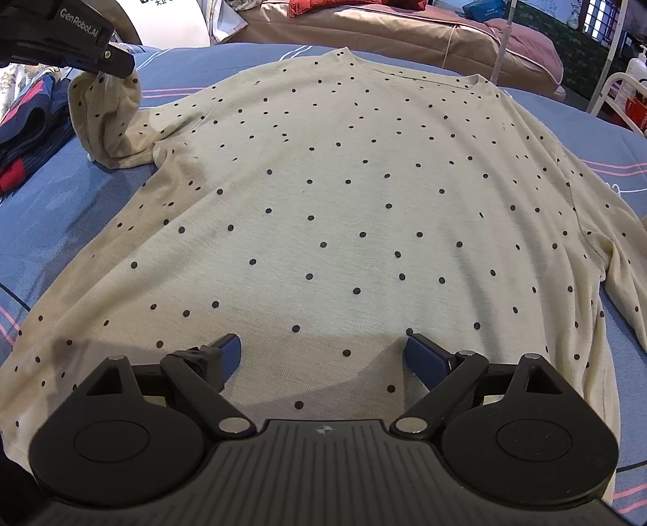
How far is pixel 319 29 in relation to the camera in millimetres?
818

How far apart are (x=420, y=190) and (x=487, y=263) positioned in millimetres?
73

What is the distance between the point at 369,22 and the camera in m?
0.755

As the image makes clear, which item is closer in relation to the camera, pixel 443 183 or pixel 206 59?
pixel 443 183

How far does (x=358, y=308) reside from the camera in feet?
0.531

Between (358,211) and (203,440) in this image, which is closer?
(203,440)

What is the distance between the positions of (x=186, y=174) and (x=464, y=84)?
351 mm

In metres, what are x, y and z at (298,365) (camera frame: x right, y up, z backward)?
(-0.012, -0.049, -0.145)

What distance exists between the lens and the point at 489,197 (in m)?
0.204

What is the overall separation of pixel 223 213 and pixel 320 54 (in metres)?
0.323

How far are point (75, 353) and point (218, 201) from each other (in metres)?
0.148

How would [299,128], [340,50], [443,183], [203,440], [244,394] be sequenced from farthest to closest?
[340,50] > [299,128] > [443,183] > [244,394] > [203,440]

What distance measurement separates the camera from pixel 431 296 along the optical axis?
16.4 cm

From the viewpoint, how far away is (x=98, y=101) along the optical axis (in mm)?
148

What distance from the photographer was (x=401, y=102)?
0.281 m

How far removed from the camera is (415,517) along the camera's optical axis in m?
0.033

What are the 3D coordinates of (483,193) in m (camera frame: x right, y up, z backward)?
(0.125, 0.057, -0.206)

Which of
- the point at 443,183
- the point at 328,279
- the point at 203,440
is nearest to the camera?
the point at 203,440

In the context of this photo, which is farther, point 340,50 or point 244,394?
point 340,50

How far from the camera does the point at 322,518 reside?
0.034m

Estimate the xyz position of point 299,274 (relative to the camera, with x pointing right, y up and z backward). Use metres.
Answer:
(-0.013, -0.004, -0.176)

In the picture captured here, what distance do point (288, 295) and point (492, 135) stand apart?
0.258 meters

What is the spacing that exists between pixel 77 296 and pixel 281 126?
0.229 meters
